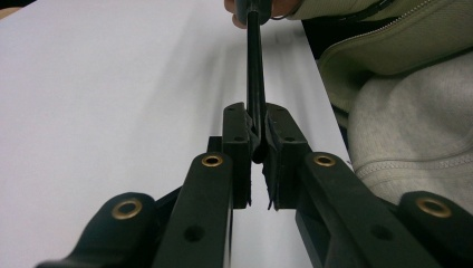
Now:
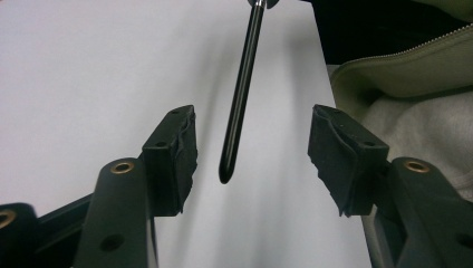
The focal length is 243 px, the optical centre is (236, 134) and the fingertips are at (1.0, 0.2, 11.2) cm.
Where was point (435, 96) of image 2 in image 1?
[424, 67]
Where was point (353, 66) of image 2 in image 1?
[337, 49]
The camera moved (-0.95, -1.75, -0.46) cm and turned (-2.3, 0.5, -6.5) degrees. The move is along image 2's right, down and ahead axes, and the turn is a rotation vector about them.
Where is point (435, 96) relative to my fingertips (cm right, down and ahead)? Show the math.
In image 1: (424, 67)
Lens distortion: small
With the camera's turn undone = (424, 67) rotated by (2.3, -0.5, 6.5) degrees = (429, 79)
Parallax in y = 79 - 96 = -17 px
Pixels from centre = 79 - 134 = -55 px
Depth = (focal length * move down - pixels from centre * move ahead) / parallax = (243 * (-1.75) - (-55) * (-0.46)) / (-17) = (-425.25 - 25.3) / (-17) = -450.55 / (-17) = 26.5 cm
Right of the camera: about 22.0 cm
Down from the camera: about -4.1 cm
From the fingertips = (right, down, depth) - fingertips = (22.0, -4.1, 26.5) - (1.0, 0.2, 11.2) = (21.0, -4.3, 15.3) cm
Between the fingers? no
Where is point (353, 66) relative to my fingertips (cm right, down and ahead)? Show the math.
In image 1: (337, 49)
Lens distortion: small
With the camera's turn undone = (337, 49) rotated by (2.3, -0.5, 6.5) degrees = (346, 50)
Parallax in y = 50 - 66 = -16 px
Pixels from centre = 50 - 134 = -84 px
Depth = (focal length * move down - pixels from centre * move ahead) / parallax = (243 * (-1.75) - (-84) * (-0.46)) / (-16) = (-425.25 - 38.64) / (-16) = -463.89 / (-16) = 29.0 cm
Right of the camera = (x - centre x) * depth / focal length = (353 - 236) * 29.0 / 243 = 14.0 cm
Down from the camera = (y - centre y) * depth / focal length = (66 - 134) * 29.0 / 243 = -8.1 cm
From the fingertips = (right, down, depth) - fingertips = (14.0, -8.1, 29.0) - (1.0, 0.2, 11.2) = (13.0, -8.3, 17.8) cm
Between the fingers? no
